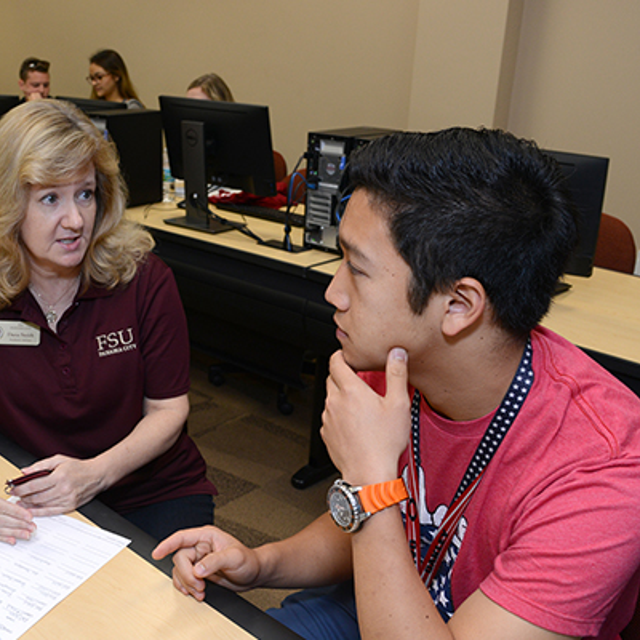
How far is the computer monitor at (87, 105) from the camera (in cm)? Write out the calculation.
Edge pixels: (55, 98), (127, 106)
Real size ~ 37.9 cm
Size in the image = sqrt((127 - 55)**2 + (106 - 98)**2) = 72 px
Focal length ~ 690 px
Depth = focal length * real size / size in the image = 690 * 37.9 / 72 = 363.2 cm
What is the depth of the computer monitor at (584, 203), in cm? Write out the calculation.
Edge pixels: (582, 154), (566, 274)
Real size ~ 34.7 cm
Size in the image = sqrt((582 - 566)**2 + (274 - 154)**2) = 121 px
Depth = focal length * real size / size in the image = 690 * 34.7 / 121 = 197.9 cm
